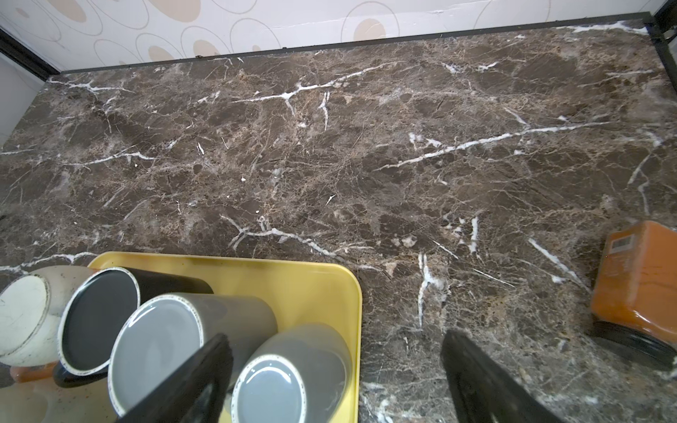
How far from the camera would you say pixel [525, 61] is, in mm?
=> 332 millimeters.
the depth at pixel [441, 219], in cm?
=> 27.6 centimeters.
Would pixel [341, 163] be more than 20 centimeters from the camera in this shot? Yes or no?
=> Yes.
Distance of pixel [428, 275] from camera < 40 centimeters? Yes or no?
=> Yes.
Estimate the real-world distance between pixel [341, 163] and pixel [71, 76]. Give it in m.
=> 0.670 meters.
